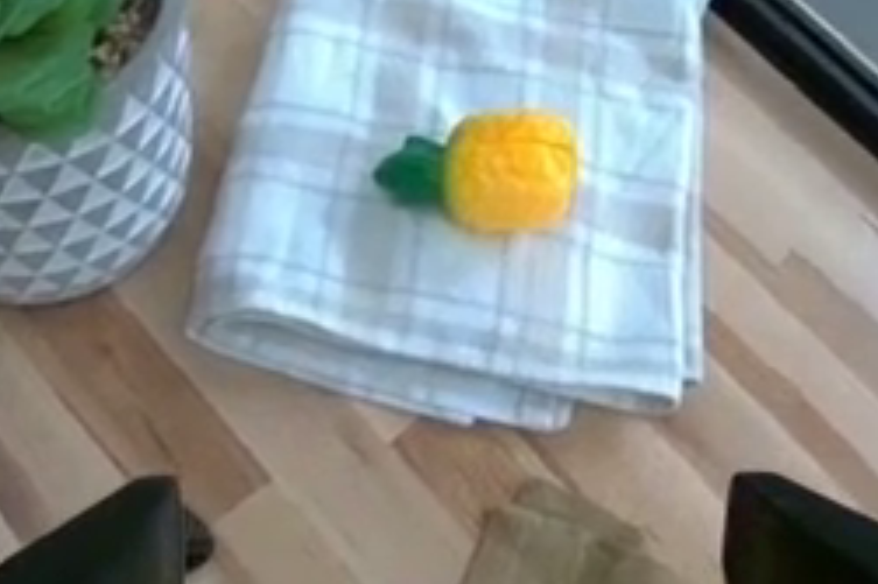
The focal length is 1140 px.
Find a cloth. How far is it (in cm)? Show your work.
Position in the image: (473, 5)
Edges: (250, 102), (699, 213)
Apparent size = sqrt((699 - 250)^2 + (213 - 102)^2) = 463 px
Physical size: about 20.0 cm
Depth = focal length * physical size / apparent size = 1140 * 20.0 / 463 = 49.2 cm
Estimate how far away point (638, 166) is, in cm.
49.6
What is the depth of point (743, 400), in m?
0.479
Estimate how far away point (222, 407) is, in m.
0.452
